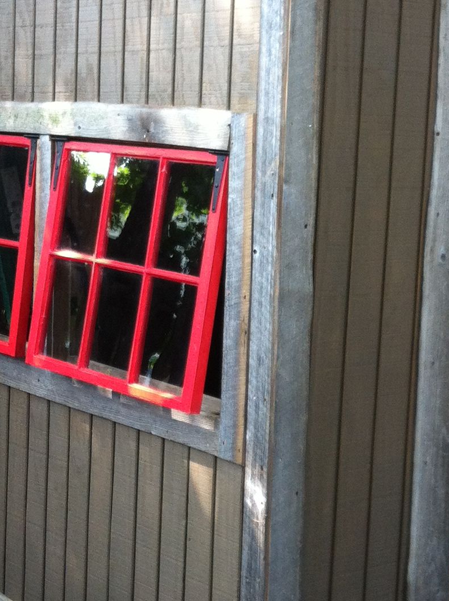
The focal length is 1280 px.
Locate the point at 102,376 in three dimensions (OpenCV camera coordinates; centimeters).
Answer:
(-38, 24, 403)

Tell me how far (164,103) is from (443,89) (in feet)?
2.71

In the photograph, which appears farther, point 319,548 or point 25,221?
point 25,221

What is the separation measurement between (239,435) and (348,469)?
0.35 metres

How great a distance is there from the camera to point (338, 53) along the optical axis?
3.46 m

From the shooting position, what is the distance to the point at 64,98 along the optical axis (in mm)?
4284

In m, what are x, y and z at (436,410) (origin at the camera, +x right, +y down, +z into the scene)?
(0.64, 0.33, 3.84)

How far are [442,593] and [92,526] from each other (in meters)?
1.16

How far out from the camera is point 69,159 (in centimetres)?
421

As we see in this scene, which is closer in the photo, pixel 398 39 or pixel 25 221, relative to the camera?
pixel 398 39

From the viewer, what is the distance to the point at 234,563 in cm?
360

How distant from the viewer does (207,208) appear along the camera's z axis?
12.1 feet

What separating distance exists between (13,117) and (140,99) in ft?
2.50

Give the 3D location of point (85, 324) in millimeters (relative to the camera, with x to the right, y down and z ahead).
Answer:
(-439, 75, 4114)

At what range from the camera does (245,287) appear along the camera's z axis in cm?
351

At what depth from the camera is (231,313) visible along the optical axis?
11.7ft

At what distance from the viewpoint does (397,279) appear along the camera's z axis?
146 inches

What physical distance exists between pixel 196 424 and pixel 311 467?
370 mm

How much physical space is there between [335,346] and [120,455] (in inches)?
35.1

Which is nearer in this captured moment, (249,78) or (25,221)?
(249,78)

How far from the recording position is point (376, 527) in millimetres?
3749
